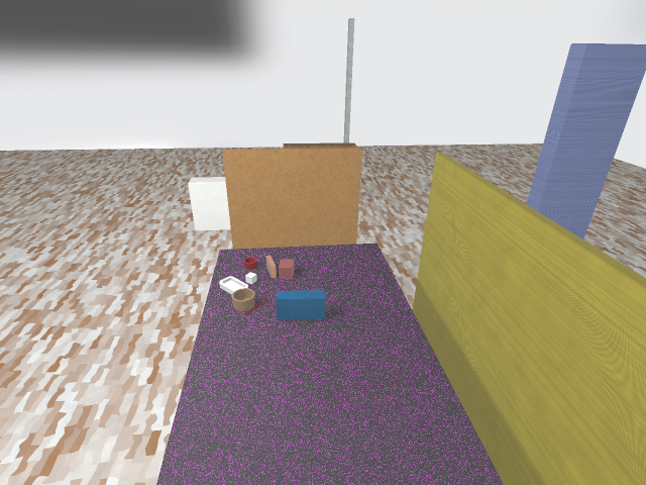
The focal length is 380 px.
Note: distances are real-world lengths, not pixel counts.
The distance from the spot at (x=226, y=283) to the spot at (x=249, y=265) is 9.5 cm.
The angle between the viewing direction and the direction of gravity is 63 degrees.
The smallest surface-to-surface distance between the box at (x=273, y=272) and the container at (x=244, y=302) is 10.4 cm.
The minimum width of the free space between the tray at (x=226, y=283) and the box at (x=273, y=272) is 7.9 cm.
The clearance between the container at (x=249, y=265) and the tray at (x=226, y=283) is 6.7 cm.
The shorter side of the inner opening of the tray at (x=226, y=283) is 3.0 cm.
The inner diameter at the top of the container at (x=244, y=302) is 4.8 cm.
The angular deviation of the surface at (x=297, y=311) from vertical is 0 degrees.
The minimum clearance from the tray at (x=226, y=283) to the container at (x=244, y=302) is 0.9 cm.
